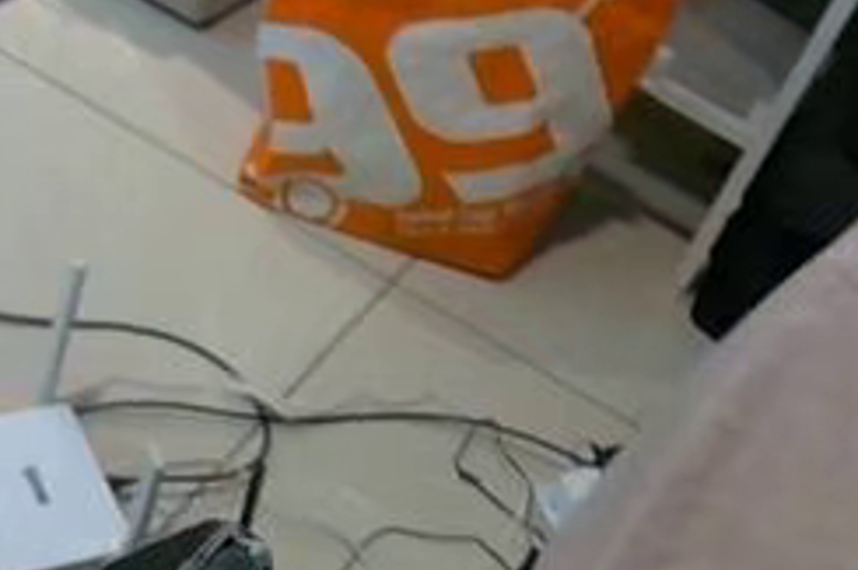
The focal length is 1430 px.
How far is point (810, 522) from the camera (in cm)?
47.5
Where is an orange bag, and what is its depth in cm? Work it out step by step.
Position in the image: (453, 43)
Opposite edges: (269, 2), (601, 134)
Apparent size = √((601 − 269)² + (134 − 2)²) = 357 px
Physical size ≈ 33.3 cm
Depth = focal length × physical size ÷ apparent size = 1430 × 33.3 ÷ 357 = 133.4 cm
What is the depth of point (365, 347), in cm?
132.4
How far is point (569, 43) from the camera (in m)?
1.320
